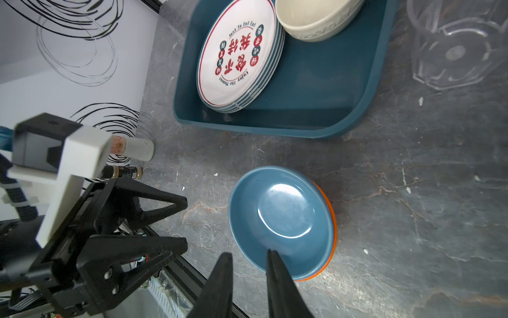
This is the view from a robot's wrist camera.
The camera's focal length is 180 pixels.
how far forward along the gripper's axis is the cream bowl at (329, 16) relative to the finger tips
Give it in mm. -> 175 millimeters
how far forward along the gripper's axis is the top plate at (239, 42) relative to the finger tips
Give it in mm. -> 328 millimeters
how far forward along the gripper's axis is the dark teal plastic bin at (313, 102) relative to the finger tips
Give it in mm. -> 201 millimeters
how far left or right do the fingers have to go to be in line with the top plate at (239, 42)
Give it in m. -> 0.013 meters to the left
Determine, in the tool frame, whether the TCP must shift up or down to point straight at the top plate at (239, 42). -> up
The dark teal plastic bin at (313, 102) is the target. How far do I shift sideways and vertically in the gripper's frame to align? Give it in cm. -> 9.7 centimeters to the right, 3.9 centimeters up
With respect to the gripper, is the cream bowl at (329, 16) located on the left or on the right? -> right
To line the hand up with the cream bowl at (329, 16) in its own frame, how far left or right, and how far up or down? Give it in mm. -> 91 millimeters to the right, 129 millimeters up
